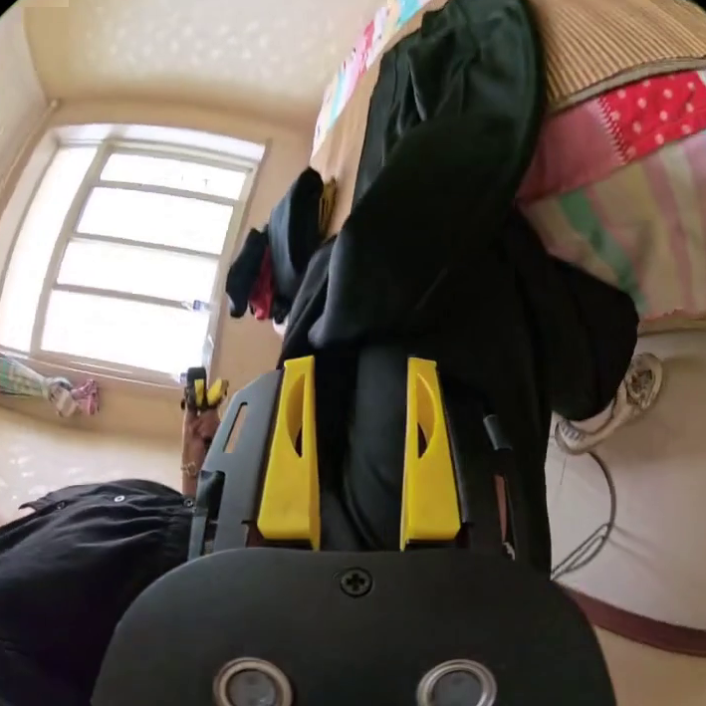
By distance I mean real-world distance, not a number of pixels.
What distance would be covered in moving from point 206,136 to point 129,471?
7.749ft

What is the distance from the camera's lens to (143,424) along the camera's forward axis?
58.04 inches

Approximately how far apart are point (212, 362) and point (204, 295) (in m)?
0.502

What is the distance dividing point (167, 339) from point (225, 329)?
44.6 centimetres

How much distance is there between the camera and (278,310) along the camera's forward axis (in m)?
1.046

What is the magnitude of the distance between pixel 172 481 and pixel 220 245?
64.55 inches

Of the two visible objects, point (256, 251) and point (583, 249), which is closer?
point (583, 249)

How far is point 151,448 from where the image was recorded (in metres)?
1.305

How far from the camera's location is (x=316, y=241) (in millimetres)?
762

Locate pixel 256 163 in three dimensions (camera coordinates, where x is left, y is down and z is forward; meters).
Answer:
(0.796, -1.573, 1.935)

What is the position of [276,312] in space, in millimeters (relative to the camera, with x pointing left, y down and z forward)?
(300, -162, 1061)

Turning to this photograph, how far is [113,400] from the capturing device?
1390 mm

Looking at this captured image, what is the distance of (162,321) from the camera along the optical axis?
169.8 cm

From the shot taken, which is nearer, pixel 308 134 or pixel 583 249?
pixel 583 249

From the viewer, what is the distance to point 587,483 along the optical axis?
546 millimetres

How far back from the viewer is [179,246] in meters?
1.761

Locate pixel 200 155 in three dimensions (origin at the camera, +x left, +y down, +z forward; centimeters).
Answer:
(126.3, -165.6, 179.1)

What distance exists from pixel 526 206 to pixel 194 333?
79.00 inches

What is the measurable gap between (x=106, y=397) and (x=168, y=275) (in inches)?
37.64

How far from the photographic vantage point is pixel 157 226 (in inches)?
66.86

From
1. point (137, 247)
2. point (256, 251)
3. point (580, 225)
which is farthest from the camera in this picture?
point (137, 247)

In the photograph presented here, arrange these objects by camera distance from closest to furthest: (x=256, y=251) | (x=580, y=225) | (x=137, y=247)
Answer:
(x=580, y=225), (x=256, y=251), (x=137, y=247)

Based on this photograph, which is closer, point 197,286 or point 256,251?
point 256,251
